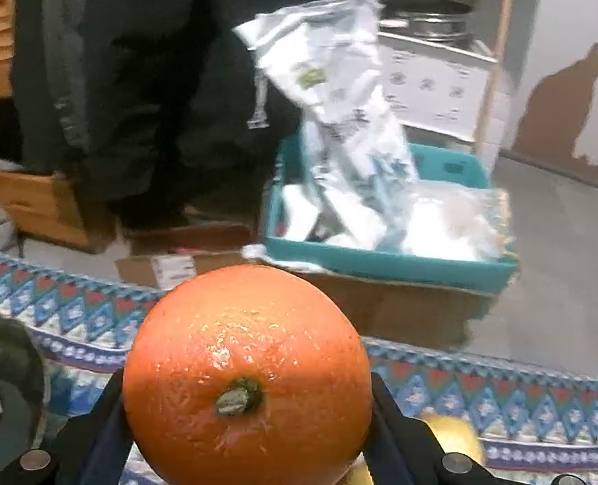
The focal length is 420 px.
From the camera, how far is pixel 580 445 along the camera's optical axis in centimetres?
31.3

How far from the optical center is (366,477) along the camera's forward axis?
0.256 meters

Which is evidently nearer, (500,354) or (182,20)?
(182,20)

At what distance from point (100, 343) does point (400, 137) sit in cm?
52.7

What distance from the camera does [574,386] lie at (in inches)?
13.72

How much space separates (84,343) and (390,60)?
617 millimetres

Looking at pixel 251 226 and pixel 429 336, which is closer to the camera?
pixel 429 336

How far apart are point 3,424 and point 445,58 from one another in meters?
0.782

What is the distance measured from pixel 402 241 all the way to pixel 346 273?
0.300 feet

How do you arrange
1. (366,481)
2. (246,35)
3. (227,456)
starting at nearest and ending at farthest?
(227,456) < (366,481) < (246,35)

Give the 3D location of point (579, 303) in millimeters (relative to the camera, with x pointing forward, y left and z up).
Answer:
(985, -799, -150)

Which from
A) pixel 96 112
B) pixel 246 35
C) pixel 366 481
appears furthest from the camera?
pixel 96 112

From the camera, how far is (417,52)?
632mm

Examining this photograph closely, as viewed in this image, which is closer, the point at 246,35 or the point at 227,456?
the point at 227,456

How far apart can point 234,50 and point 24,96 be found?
0.371 m

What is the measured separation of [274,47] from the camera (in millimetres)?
474

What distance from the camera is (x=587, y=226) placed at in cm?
126.0

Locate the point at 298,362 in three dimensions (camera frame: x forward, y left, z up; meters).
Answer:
(0.081, 0.000, -0.024)

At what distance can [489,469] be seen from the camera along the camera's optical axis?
0.310 metres

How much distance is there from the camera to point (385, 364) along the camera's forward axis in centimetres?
36.3

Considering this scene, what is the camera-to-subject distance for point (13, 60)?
54.1 cm

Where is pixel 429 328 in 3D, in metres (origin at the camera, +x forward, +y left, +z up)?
(0.608, -0.200, -0.126)

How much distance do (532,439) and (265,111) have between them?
20.68 inches
